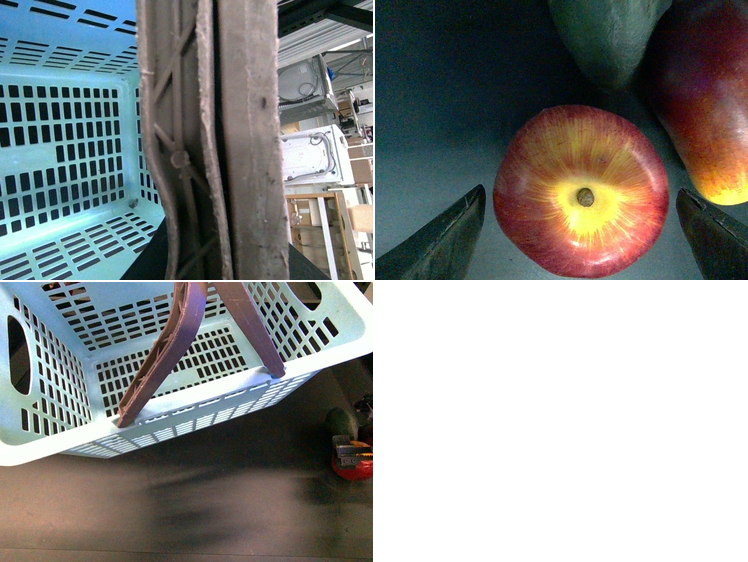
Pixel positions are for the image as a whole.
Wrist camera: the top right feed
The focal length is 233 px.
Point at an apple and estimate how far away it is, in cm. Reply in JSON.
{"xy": [581, 192], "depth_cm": 8.8}
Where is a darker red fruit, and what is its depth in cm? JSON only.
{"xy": [701, 105], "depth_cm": 10.9}
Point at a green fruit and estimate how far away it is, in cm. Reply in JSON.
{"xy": [608, 35], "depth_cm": 10.3}
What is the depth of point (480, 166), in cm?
14.2
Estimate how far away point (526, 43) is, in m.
0.138
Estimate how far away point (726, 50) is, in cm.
10.1
